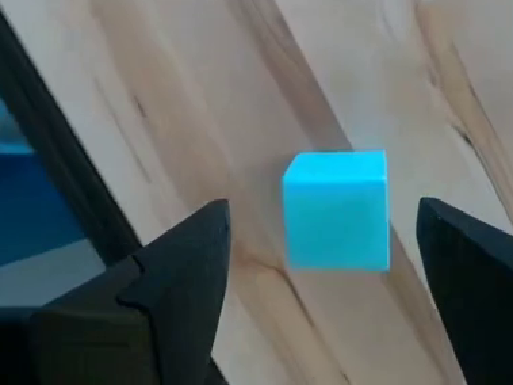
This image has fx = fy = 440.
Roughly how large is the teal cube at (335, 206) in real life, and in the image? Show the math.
Actual size ≈ 3.9 cm
Edges: (335, 151), (337, 269)
Size in the image = √((337 − 335)² + (269 − 151)²) = 118 px
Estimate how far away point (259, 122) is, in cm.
15.8
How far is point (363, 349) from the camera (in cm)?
17.2
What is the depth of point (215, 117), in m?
0.161
